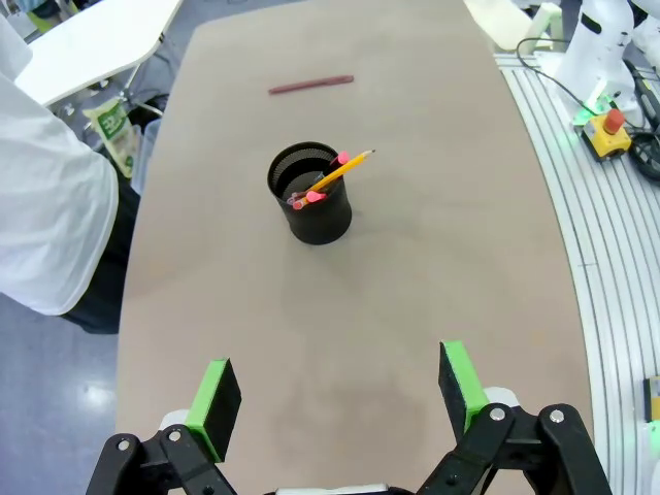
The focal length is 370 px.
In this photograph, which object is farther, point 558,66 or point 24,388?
point 24,388

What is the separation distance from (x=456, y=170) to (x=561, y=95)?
0.455m

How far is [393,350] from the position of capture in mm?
405

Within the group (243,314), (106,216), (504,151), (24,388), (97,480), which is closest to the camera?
(97,480)

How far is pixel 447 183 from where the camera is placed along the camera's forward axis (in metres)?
0.473

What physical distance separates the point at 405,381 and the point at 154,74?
2495mm

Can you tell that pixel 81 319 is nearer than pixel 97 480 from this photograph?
No

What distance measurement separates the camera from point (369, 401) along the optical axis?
38.7cm

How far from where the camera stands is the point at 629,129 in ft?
1.871

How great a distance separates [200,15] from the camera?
2354mm

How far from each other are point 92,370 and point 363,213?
1.583 metres

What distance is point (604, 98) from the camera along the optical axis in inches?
23.02

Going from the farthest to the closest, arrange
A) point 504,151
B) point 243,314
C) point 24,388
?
point 24,388 > point 504,151 > point 243,314

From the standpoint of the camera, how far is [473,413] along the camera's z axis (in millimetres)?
99

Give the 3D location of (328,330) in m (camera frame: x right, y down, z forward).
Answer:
(-0.003, 0.083, 0.423)

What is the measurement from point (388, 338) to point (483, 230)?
180 mm

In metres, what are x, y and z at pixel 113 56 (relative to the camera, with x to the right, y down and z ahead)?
(-0.553, -0.514, 0.743)

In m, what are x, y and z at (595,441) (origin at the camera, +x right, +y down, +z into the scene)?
(0.406, 0.283, 0.422)

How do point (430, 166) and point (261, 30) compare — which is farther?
point (261, 30)

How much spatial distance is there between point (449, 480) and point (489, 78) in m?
0.626

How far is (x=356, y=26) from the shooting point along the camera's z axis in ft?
2.050

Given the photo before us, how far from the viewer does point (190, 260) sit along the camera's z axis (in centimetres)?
48.3

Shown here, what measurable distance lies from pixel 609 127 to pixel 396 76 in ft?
1.375
